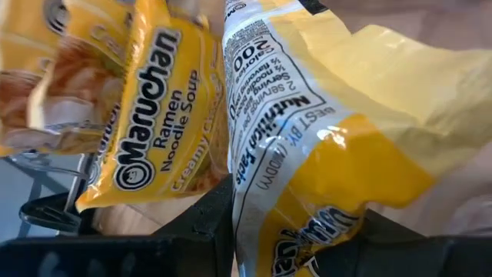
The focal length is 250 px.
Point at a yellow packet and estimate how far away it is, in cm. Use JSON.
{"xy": [157, 166], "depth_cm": 16.0}
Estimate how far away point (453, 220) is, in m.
0.192
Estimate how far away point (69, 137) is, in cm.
16.9
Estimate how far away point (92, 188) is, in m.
0.148
